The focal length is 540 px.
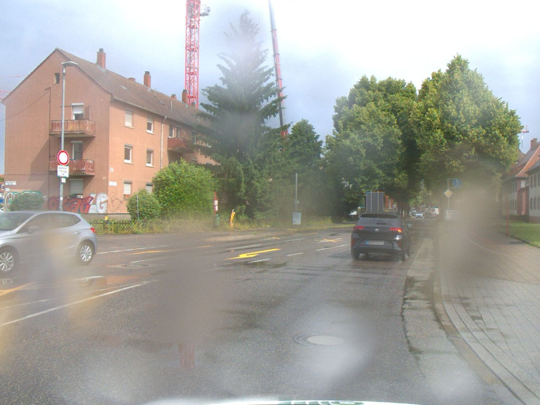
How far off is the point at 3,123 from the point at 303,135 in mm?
37541

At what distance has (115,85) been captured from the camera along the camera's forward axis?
4627 centimetres

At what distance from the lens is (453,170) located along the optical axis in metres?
33.4

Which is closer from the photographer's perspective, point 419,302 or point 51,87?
point 419,302

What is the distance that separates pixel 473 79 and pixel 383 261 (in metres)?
22.2

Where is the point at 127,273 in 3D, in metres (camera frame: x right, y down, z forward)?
(-3.38, 1.60, 13.09)

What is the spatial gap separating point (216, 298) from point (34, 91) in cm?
3962

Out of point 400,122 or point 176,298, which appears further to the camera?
point 400,122

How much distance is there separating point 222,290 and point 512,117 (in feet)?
94.7

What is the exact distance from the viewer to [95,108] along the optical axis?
41.9 meters

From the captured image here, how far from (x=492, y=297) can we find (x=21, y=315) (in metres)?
8.00

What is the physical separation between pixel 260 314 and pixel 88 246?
8.48 meters

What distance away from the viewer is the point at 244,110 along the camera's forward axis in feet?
159

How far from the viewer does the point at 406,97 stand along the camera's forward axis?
69276mm

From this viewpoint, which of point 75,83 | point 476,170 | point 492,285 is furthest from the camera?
point 75,83

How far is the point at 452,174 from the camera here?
114 feet

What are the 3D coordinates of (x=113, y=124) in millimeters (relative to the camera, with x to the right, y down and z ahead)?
(-11870, -5695, 41994)

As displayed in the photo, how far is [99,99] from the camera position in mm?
41821

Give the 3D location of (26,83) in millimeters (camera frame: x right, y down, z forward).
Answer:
(-19177, -8958, 43668)

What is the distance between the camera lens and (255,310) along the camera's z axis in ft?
27.6

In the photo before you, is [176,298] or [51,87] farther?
[51,87]

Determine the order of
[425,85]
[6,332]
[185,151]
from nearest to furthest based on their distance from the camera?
[6,332]
[185,151]
[425,85]

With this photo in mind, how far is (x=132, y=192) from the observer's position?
44.7 m
